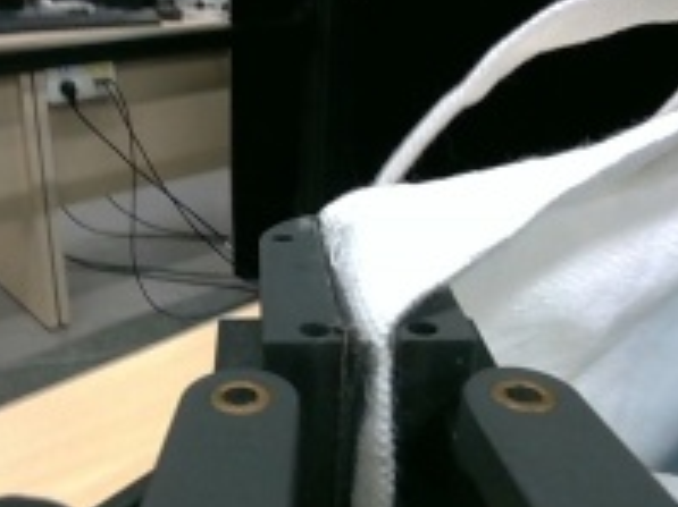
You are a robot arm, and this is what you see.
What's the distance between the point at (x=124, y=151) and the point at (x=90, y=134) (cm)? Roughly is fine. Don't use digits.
ten centimetres
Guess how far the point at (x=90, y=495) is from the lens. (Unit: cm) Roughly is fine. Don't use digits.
forty-eight centimetres
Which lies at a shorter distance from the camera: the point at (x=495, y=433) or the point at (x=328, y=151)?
the point at (x=495, y=433)
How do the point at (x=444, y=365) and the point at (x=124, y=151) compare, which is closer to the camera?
the point at (x=444, y=365)
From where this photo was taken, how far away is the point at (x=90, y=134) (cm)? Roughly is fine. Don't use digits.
one hundred seventy-six centimetres
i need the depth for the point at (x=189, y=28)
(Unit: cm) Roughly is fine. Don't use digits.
one hundred seventy-nine centimetres
